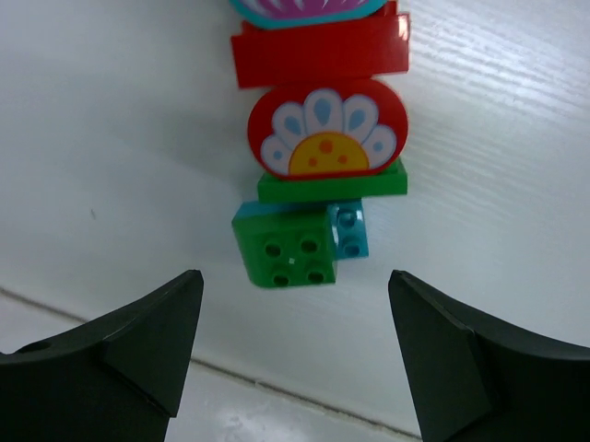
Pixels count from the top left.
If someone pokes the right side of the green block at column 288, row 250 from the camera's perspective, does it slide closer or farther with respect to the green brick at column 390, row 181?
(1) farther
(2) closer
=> 1
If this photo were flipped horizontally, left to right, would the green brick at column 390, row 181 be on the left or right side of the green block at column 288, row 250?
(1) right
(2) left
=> 2
